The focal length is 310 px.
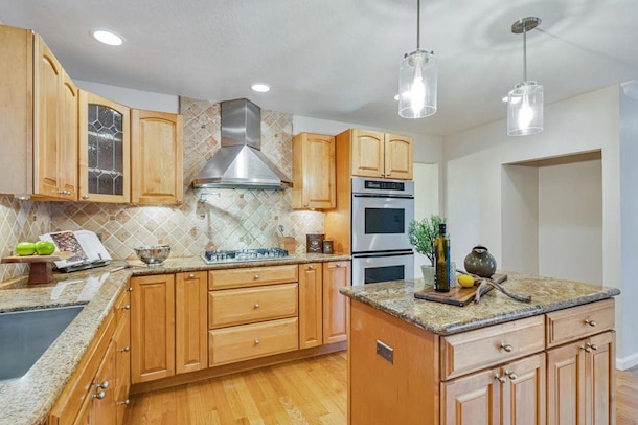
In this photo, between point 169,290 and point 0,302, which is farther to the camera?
point 169,290

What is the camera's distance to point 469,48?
2167 millimetres

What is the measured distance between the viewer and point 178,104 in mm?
3000

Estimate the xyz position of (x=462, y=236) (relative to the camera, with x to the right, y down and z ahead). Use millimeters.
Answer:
(1947, 321, 4264)

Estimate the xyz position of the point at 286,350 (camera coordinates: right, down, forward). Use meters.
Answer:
(-0.29, 1.22, 2.77)

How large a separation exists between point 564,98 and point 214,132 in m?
3.44

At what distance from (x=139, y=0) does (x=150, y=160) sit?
128cm

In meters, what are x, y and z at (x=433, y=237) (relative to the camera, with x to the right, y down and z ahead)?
(0.59, 0.13, 1.61)

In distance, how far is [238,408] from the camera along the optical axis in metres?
2.19

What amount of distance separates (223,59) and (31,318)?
1.92 meters

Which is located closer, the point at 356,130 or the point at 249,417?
the point at 249,417

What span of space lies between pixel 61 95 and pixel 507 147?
4.12 m

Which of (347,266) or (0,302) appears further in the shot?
(347,266)

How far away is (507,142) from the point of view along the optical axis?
12.0 feet

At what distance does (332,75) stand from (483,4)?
3.84 feet

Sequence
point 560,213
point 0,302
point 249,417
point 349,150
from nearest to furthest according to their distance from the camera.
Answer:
1. point 0,302
2. point 249,417
3. point 349,150
4. point 560,213

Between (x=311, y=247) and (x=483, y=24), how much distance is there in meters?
2.37

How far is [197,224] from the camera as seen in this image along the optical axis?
121 inches

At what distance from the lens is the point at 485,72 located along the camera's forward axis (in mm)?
2542

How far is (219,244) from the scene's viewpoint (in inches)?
124

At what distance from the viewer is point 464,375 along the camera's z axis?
4.09 feet

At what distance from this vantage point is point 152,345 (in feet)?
7.65

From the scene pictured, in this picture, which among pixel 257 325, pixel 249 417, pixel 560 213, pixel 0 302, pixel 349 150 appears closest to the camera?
pixel 0 302
